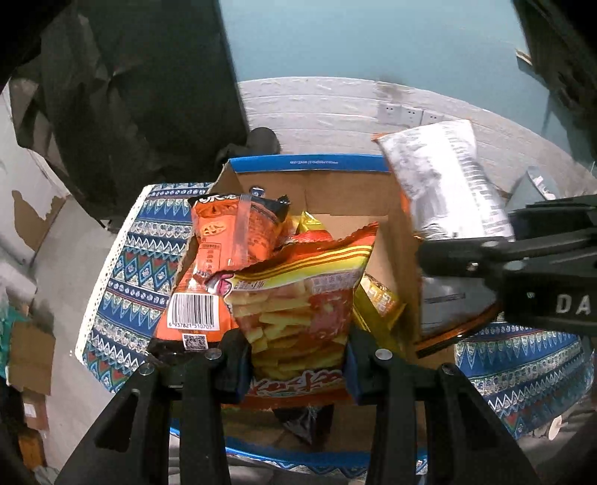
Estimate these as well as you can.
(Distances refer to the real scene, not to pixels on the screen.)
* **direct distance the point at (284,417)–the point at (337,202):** 26.7 cm
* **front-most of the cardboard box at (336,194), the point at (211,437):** the point at (211,437)
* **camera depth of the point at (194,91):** 44.7 cm
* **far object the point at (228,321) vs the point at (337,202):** the point at (337,202)
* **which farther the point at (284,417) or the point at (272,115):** the point at (272,115)
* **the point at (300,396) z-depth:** 9.2 cm
